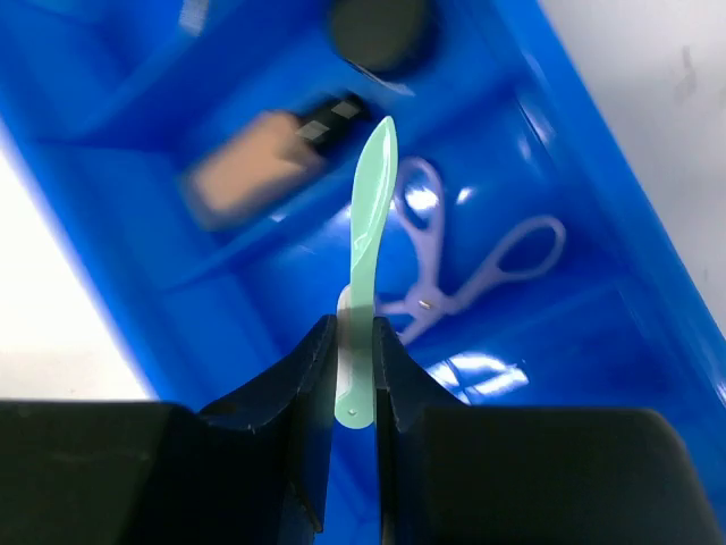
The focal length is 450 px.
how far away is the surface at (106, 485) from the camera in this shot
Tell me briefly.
Somewhere near 1.2 inches.

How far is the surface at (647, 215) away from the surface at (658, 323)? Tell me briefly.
Somewhere around 3.8 inches.

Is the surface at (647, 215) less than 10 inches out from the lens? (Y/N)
Y.

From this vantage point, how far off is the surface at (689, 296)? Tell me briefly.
Approximately 5.0 inches.

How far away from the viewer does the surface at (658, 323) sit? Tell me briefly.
Close to 7.9 inches.

